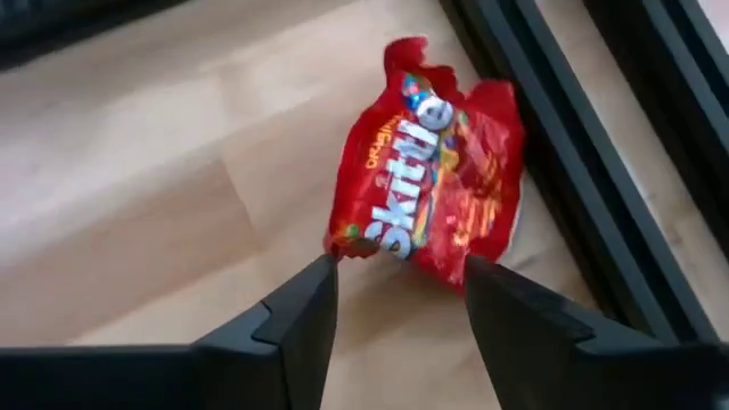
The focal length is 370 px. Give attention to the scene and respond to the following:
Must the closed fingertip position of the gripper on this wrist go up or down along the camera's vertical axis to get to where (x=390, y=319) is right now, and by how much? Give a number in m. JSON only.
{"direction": "down", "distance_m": 0.021}

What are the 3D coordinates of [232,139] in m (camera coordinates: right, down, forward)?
(-0.050, -0.025, 0.136)

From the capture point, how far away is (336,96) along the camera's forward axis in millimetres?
141

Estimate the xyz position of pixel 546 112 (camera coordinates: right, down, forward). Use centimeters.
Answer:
(6.2, -3.3, 12.9)

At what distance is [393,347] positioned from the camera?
0.429ft

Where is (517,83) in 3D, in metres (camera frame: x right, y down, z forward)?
(0.053, -0.043, 0.131)

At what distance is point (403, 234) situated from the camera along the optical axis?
105mm

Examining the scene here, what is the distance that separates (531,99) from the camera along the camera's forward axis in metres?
0.129

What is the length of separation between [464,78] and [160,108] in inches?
4.53

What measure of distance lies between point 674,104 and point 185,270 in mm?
188

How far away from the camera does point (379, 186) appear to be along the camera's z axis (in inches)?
4.08

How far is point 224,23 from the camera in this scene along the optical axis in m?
0.139

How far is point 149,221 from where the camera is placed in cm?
13.1

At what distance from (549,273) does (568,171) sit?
0.039m

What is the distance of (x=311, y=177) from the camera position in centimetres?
13.7

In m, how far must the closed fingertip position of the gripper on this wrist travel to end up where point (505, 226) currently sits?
0.036

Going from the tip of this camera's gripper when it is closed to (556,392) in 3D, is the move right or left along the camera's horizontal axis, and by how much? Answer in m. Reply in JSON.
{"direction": "right", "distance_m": 0.022}

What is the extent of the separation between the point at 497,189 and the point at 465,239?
20 mm

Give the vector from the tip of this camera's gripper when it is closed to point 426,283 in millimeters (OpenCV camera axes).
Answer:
(10, 9, 25)

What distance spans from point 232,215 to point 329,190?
0.117 feet

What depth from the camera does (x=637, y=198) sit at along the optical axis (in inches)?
5.04

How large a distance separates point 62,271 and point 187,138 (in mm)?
62
